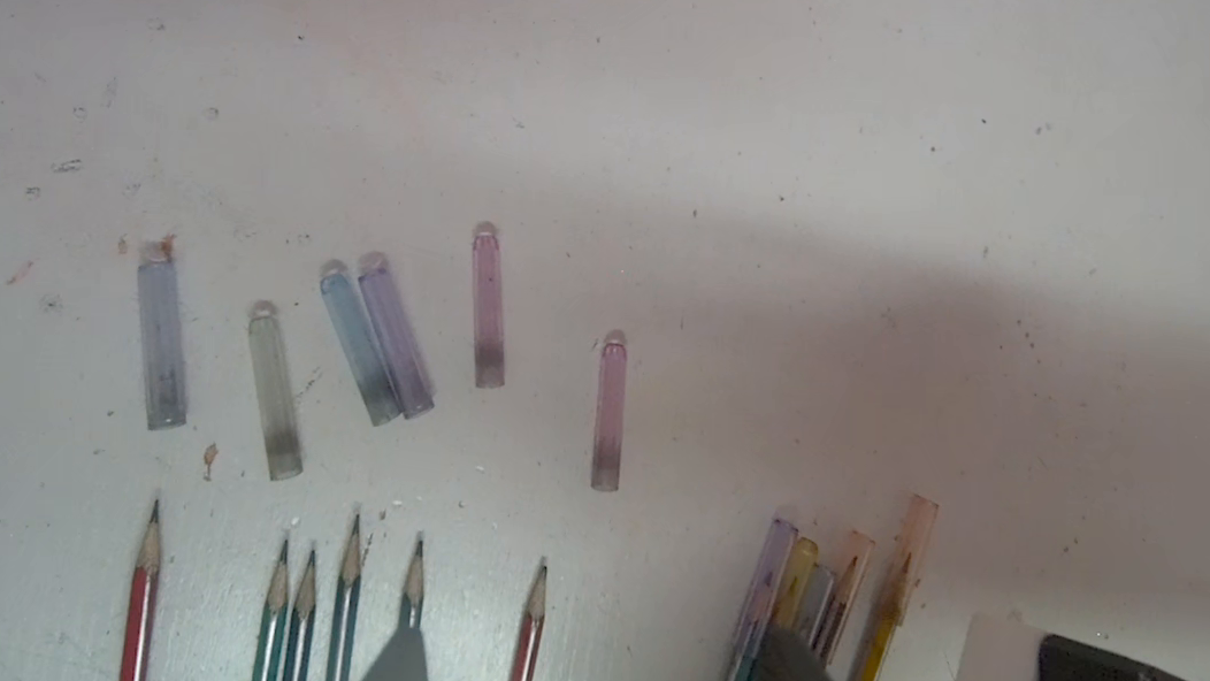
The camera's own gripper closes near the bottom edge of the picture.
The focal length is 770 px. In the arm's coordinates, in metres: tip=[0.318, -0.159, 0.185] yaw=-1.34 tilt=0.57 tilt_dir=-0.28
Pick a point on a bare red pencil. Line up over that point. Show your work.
Bare red pencil: at (146, 565)
Spot straight below the gripper: (439, 412)
Gap right in the picture ~ -0.087 m
Gap up in the picture ~ -0.039 m
Picture right, in the arm's axes = (cos(yaw), sin(yaw)) = (cos(-1.34), sin(-1.34)) = (0.229, -0.973)
Picture up, in the arm's axes = (-sin(yaw), cos(yaw)) = (0.973, 0.229)
Move = gap right * picture right + gap up * picture up = -0.087 * (0.229, -0.973) + (-0.039) * (0.973, 0.229) = (-0.058, 0.076) m
New position = tip + move = (0.318, -0.159) + (-0.058, 0.076) = (0.260, -0.083) m
Distance to move = sqrt((-0.058)**2 + 0.076**2) = 0.096 m
Lined up before moving (within 0.02 m)? 0.096 >= 0.02, so no
